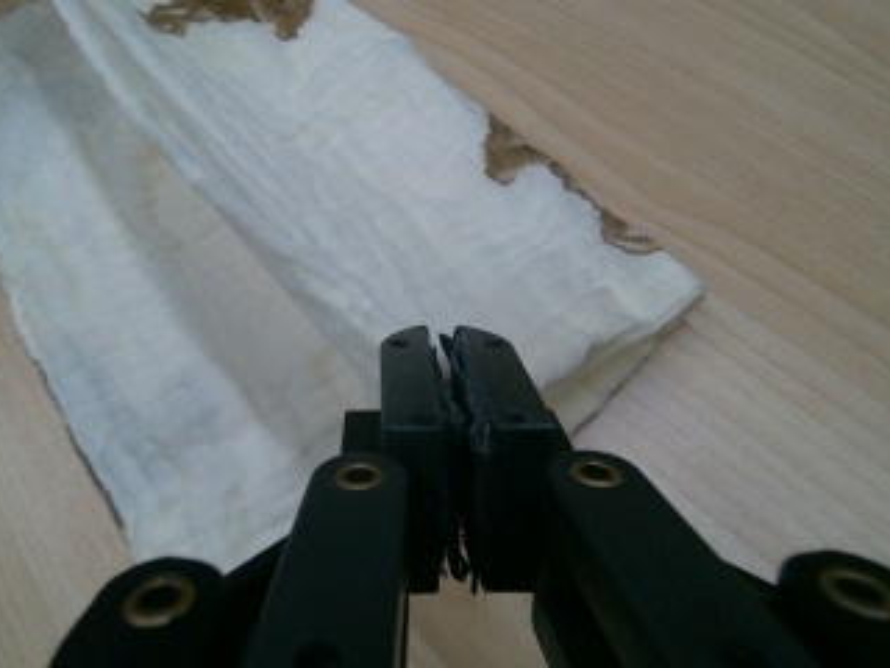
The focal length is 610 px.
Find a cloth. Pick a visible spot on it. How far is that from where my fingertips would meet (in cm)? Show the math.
Where the fingertips would meet: pixel (439, 369), depth: about 11.2 cm
Cloth: pixel (243, 212), depth: about 19.3 cm
Ahead = object depth - fingertip depth = 19.3 - 11.2 = 8.1 cm
Right of the fingertips: about -5.6 cm
Down from the fingertips: about -4.5 cm
Total distance = sqrt(ahead^2 + right^2 + down^2) = sqrt(8.1^2 + (-5.6)^2 + (-4.5)^2) = 10.8 cm
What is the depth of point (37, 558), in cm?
14.9
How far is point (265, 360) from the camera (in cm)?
17.1
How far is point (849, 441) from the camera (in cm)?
14.7
